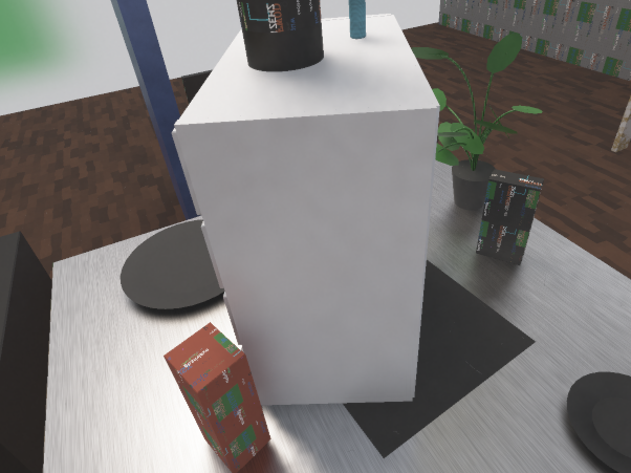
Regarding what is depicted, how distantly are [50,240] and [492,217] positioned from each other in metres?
2.542

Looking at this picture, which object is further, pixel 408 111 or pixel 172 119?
pixel 172 119

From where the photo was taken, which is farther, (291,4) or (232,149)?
(291,4)

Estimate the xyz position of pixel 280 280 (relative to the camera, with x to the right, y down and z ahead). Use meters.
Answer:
(-0.039, 0.048, 0.480)

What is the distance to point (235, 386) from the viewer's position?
1.622 feet

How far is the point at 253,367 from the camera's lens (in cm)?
58.4

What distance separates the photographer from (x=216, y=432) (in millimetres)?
504

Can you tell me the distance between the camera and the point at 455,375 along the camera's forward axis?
0.649m

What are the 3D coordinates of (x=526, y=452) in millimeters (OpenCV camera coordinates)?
(271, 276, 557)

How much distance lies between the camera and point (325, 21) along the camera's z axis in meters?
0.620

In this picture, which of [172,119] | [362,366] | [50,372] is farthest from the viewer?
[172,119]

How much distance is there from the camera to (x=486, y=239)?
81.8cm

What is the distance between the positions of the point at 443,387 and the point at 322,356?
0.671 feet

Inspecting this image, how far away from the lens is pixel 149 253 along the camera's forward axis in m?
0.923

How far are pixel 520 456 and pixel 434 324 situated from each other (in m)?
0.225

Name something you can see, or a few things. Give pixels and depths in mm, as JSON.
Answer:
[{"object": "cylinder", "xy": [356, 6], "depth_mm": 508}, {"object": "box", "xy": [508, 215], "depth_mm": 763}]

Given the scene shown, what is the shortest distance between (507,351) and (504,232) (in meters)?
0.226

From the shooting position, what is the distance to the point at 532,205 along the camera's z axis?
0.727m
